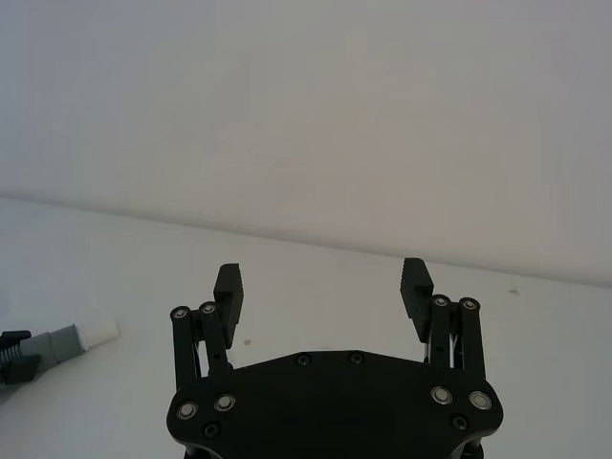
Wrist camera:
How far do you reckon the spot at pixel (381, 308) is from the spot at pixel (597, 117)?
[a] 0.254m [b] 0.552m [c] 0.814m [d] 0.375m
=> a
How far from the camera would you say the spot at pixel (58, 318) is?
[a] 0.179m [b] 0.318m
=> b
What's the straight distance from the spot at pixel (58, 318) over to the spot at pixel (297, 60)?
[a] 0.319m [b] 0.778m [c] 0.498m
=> a
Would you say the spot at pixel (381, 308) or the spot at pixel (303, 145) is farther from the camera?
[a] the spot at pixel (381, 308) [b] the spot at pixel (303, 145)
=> b
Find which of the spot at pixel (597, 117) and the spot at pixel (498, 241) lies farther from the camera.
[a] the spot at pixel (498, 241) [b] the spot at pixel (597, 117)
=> a
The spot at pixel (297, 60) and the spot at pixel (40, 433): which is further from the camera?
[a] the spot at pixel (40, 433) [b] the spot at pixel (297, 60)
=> b
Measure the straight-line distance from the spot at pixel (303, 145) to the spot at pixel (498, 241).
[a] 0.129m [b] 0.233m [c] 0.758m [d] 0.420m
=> b
